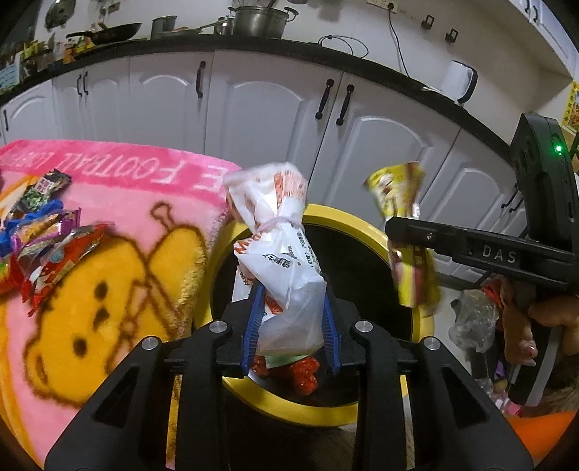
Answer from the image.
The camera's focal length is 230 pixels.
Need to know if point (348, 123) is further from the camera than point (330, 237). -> yes
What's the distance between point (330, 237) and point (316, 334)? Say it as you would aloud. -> twenty-three centimetres
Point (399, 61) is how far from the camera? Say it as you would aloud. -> seventy-seven centimetres
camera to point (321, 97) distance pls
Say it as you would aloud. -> fifty-five centimetres
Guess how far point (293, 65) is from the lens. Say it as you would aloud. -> fifty centimetres
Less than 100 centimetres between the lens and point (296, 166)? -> yes
